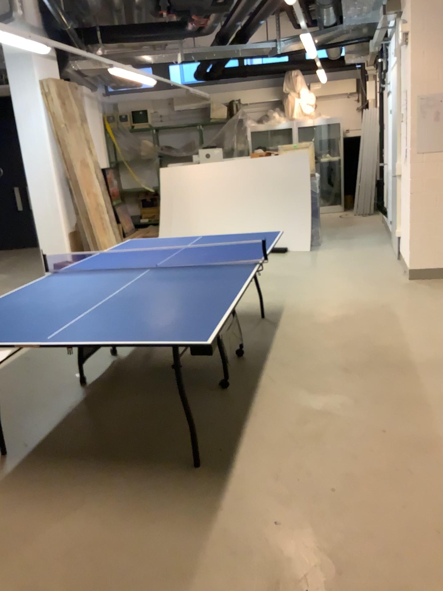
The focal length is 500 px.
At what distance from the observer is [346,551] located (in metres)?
1.84

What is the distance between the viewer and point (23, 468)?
2539mm

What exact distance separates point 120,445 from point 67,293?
915 millimetres

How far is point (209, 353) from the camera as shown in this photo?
3555mm

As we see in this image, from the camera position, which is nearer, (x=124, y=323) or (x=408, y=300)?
(x=124, y=323)

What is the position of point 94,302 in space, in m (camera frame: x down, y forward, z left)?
(0.07, 2.64, 0.67)

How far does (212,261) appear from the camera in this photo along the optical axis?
323 cm

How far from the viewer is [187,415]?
2459mm

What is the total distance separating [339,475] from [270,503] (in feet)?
1.21

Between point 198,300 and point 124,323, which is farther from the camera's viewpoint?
point 198,300

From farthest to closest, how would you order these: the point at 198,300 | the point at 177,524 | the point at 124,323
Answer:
the point at 198,300 > the point at 124,323 > the point at 177,524

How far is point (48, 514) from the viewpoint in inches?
85.7

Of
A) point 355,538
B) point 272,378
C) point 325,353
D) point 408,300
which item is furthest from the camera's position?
point 408,300

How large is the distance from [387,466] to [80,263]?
2.37m

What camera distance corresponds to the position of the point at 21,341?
2.20m

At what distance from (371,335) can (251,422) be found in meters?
1.54

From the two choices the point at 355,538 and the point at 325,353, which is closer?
the point at 355,538

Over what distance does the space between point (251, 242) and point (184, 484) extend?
5.58 ft

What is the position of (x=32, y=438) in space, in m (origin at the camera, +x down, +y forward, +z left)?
(0.85, 2.81, 1.07)

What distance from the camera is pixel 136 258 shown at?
11.1 feet

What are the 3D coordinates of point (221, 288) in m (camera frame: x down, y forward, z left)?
(0.00, 2.64, -0.01)

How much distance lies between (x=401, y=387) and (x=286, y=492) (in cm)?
118

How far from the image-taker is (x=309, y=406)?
9.45 ft
